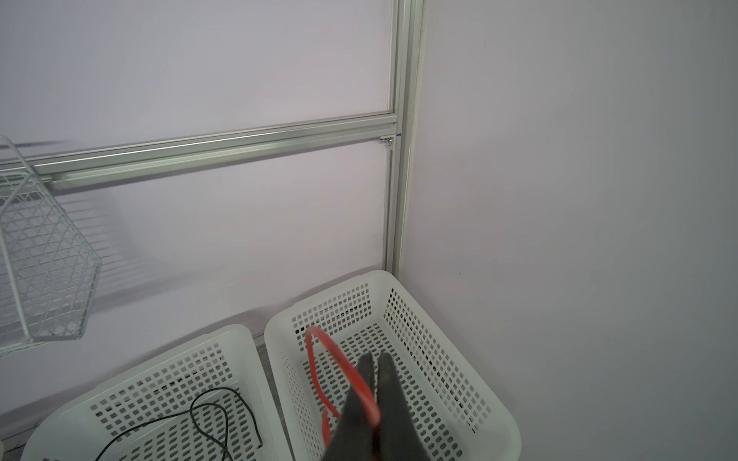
Q: Give me the range from the camera to pixel (84, 33).
A: 256 mm
B: 166 mm
A: A
Q: Find the depth of pixel (408, 107).
A: 784 mm
B: 424 mm
A: B
Q: How much distance separates the camera from pixel (644, 110)?
A: 117 mm
B: 202 mm
C: 347 mm
A: B
